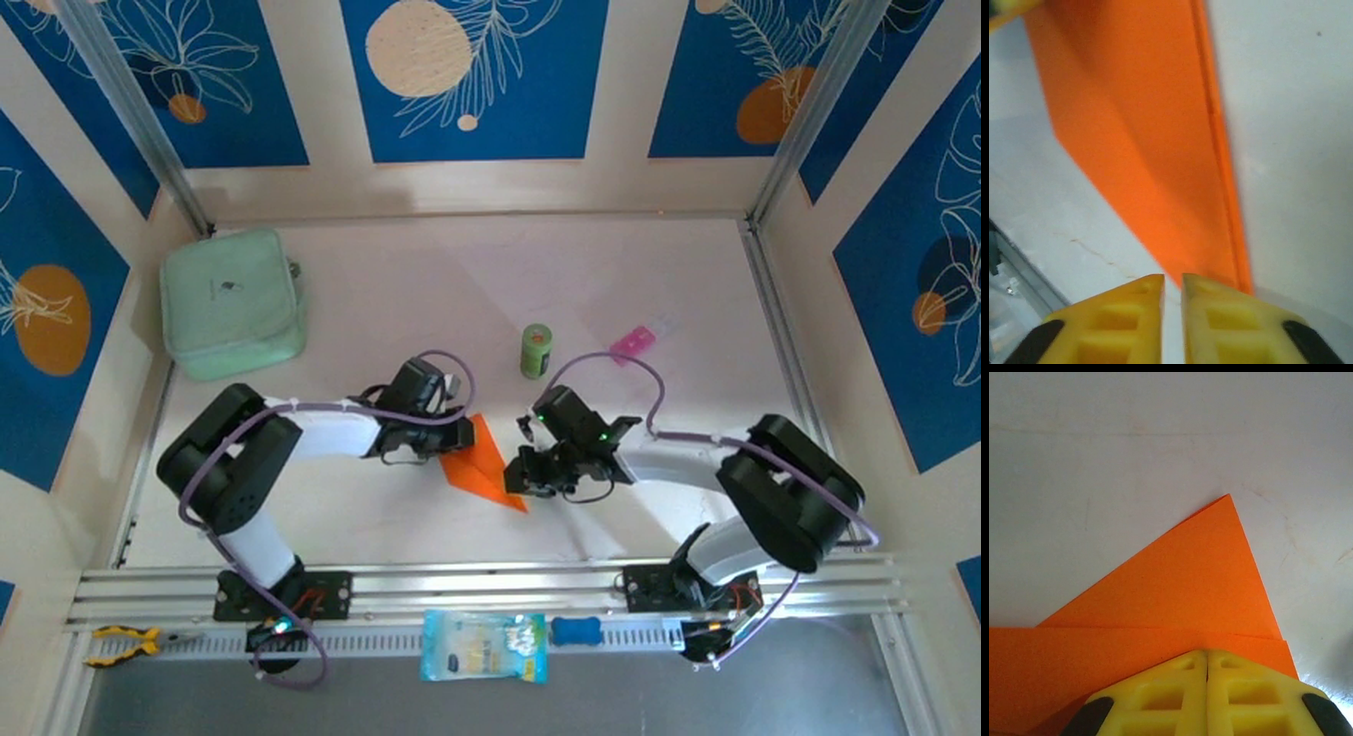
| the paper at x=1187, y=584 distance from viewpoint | 0.084 m. |
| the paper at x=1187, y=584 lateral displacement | 0.006 m to the left. |
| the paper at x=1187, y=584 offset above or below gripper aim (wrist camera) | 0.027 m up. |
